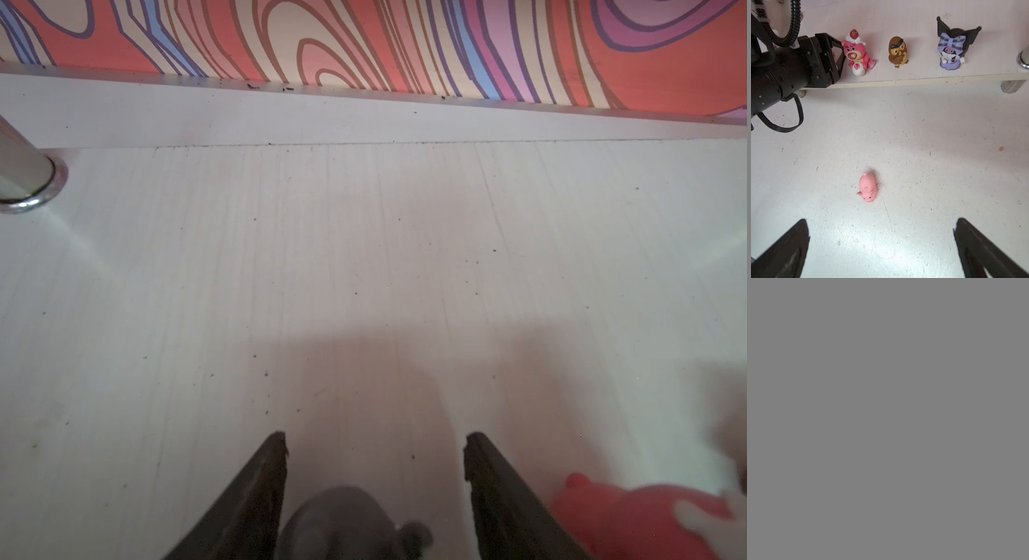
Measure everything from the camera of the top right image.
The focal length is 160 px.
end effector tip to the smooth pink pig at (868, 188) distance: 19.5cm
